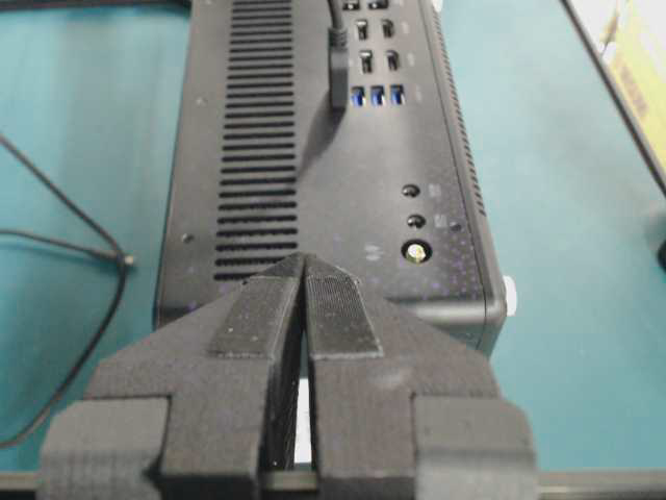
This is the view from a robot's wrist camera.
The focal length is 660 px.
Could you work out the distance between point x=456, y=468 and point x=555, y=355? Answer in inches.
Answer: roughly 14.9 inches
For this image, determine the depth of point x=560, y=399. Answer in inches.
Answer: roughly 16.0 inches
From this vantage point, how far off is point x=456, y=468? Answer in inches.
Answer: roughly 2.9 inches
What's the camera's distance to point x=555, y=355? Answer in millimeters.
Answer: roughly 424 millimeters
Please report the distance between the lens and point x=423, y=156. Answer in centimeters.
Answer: roughly 26.0 centimeters
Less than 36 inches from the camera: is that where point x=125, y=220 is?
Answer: yes
